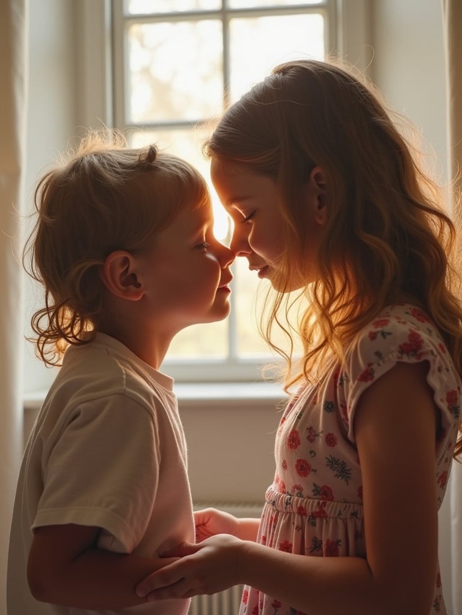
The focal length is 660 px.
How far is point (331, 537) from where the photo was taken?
91 centimetres

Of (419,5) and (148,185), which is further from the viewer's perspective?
(419,5)

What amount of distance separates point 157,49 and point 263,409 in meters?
1.27

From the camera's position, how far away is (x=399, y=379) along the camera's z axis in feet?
2.65

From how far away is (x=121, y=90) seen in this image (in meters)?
2.20

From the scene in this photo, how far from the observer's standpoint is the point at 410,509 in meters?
0.77

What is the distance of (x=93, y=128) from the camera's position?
216 centimetres

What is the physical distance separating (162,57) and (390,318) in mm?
1670

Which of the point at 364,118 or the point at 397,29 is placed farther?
the point at 397,29

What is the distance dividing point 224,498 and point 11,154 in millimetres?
1083

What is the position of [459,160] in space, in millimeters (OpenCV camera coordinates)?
(525, -338, 1507)

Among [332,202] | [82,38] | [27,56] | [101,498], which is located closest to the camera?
[101,498]

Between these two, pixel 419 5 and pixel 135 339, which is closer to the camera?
pixel 135 339

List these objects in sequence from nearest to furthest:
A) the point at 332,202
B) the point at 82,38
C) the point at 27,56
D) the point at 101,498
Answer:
the point at 101,498
the point at 332,202
the point at 27,56
the point at 82,38

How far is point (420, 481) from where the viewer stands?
0.77m

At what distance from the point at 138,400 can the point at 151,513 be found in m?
0.15

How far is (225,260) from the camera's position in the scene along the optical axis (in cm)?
112

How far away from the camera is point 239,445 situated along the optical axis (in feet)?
6.04

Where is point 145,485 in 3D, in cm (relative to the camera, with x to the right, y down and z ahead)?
(-10, 22, 80)

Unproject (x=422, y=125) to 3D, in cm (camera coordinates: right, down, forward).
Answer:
(55, -52, 187)

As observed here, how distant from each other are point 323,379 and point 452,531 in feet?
2.67

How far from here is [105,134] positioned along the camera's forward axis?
1935 millimetres

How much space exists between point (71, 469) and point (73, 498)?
33 millimetres
